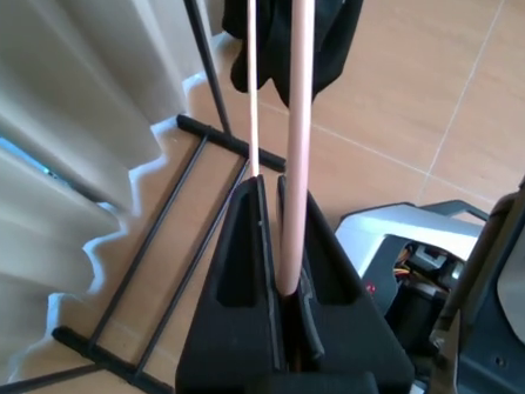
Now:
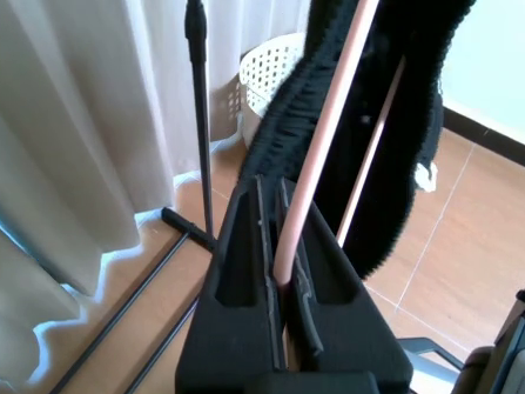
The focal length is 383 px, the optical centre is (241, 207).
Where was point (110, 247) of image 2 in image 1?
[135, 164]
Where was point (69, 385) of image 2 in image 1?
[127, 290]
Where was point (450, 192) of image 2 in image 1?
[482, 43]
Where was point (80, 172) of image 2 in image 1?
[83, 90]
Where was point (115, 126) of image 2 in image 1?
[106, 33]
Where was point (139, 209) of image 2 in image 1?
[154, 122]
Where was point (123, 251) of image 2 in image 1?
[148, 164]
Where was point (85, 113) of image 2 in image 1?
[70, 24]
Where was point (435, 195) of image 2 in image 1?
[464, 51]
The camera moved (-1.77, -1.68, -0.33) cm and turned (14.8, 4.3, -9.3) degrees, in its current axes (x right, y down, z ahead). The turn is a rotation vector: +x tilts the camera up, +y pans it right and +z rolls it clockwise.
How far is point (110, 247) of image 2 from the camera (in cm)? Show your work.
Match in image 1: (135, 164)
Lens distortion: small
Without the rotation = (135, 164) rotated by (-14.8, -4.3, 9.3) degrees = (104, 244)
Parallax in x = 104 - 110 = -6 px, too small to triangulate
Estimated depth ≈ 117.2 cm
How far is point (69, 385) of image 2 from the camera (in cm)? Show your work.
Match in image 1: (127, 290)
Lens distortion: small
Without the rotation = (127, 290) rotated by (-14.8, -4.3, 9.3) degrees = (61, 381)
Parallax in x = 61 - 69 = -8 px, too small to triangulate
Estimated depth ≈ 105.2 cm
